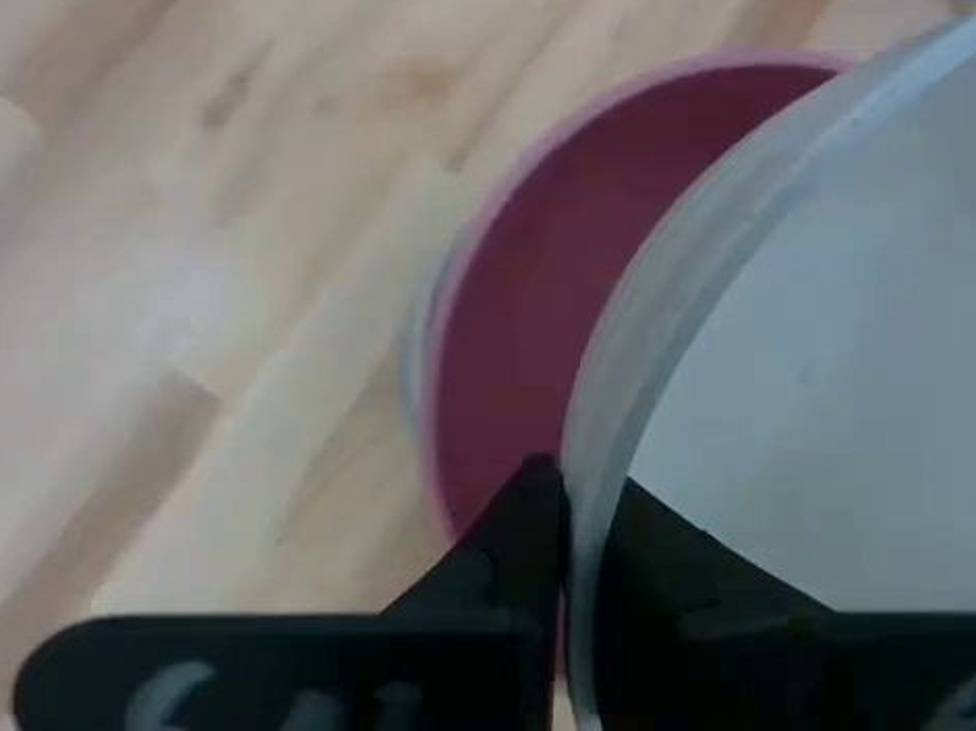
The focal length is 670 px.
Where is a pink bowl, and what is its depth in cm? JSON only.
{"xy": [556, 235], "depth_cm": 21.5}
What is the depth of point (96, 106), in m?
0.29
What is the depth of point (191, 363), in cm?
29.8
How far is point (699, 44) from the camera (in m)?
0.35
